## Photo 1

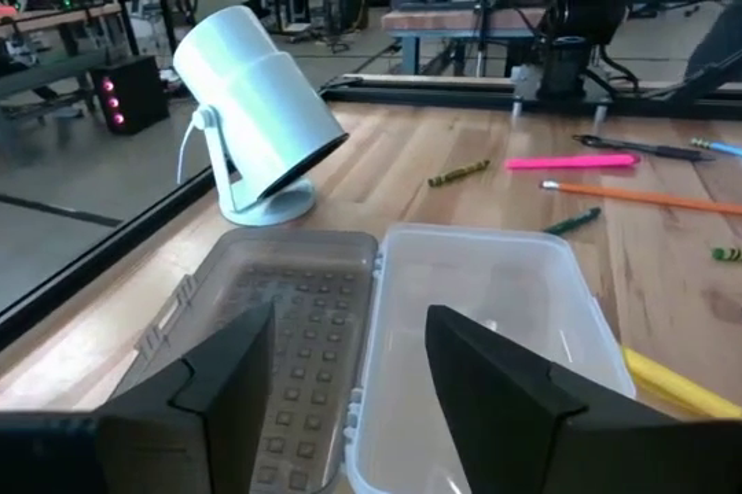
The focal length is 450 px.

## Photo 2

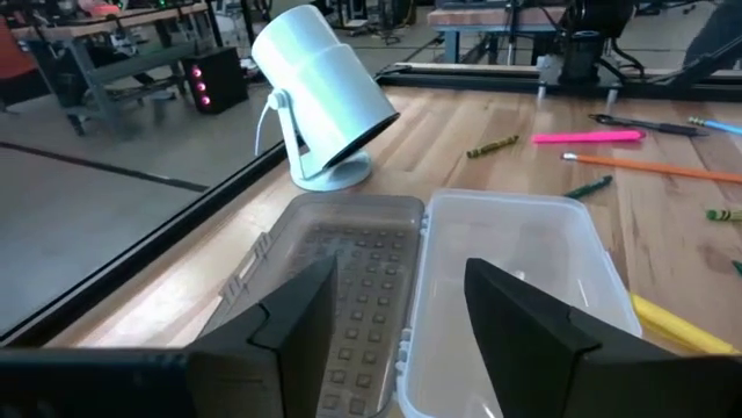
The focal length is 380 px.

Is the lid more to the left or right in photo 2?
Right
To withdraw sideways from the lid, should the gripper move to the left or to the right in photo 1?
Left
